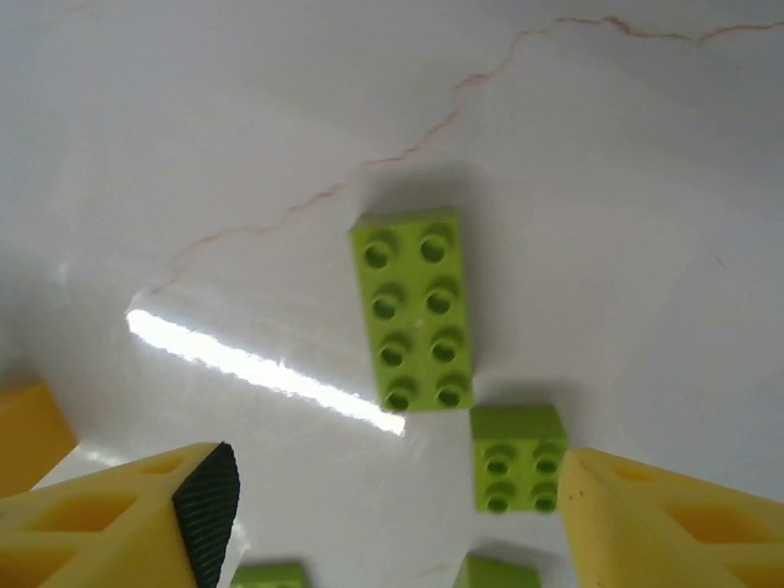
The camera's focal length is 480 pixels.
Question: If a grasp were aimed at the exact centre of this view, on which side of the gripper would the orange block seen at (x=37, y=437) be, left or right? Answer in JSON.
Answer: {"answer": "left"}

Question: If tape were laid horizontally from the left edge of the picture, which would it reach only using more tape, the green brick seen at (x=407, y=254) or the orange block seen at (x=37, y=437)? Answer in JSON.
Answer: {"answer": "the green brick"}

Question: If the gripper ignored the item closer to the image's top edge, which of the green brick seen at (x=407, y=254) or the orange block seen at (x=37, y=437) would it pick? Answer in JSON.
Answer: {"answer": "the orange block"}

